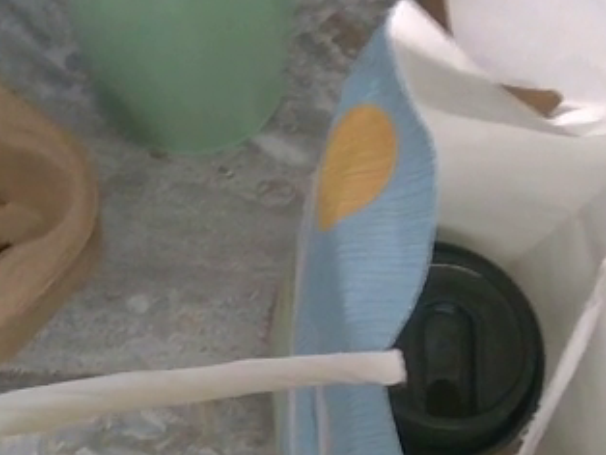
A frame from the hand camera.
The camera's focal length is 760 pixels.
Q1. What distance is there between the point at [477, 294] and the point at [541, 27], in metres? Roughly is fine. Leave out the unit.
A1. 0.22

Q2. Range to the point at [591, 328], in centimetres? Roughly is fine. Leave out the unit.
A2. 27

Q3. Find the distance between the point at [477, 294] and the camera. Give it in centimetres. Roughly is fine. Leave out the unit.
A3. 28

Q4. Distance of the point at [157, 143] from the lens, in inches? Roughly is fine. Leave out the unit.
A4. 17

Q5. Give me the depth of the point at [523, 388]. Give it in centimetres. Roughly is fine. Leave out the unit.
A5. 27

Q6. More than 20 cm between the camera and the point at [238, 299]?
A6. Yes.

